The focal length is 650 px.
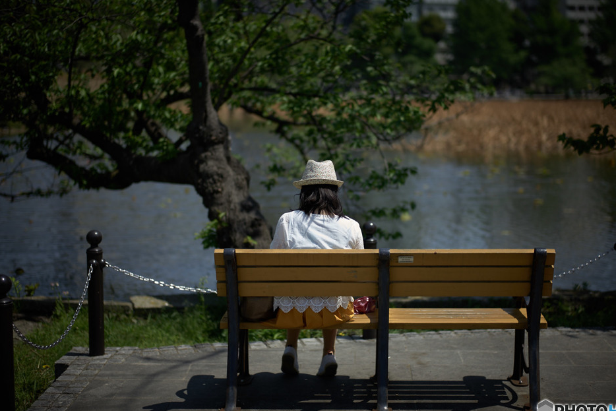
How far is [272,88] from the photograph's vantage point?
9081 millimetres

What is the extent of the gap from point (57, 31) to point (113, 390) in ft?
14.0

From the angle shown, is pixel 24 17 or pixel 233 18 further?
pixel 233 18

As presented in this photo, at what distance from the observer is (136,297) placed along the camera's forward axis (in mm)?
7384

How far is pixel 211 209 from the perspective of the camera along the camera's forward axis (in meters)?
7.33

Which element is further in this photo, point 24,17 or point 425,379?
point 24,17

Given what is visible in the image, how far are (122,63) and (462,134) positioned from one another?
20.9m

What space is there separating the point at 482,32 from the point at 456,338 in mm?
64924

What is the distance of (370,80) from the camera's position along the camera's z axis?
9.88m

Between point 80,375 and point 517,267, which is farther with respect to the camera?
point 80,375

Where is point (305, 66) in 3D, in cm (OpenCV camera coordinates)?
(-4, -184, 865)

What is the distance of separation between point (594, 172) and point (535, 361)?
55.5ft

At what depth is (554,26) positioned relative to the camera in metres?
66.1

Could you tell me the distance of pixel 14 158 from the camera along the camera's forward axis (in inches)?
649

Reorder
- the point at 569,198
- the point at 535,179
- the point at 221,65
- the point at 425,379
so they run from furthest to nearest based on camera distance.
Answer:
1. the point at 535,179
2. the point at 569,198
3. the point at 221,65
4. the point at 425,379

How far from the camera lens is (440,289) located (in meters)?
4.00

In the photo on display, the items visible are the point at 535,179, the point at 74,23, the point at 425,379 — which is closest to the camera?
the point at 425,379

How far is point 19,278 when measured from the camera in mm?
9149

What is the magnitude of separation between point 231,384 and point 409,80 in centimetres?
559

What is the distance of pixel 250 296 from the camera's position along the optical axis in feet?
13.5

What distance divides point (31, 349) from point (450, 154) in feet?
68.4

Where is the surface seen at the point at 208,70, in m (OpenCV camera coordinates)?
(-1.20, -1.63, 7.85)

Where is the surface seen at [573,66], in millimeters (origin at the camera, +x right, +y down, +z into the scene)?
(24699, -12886, 60170)
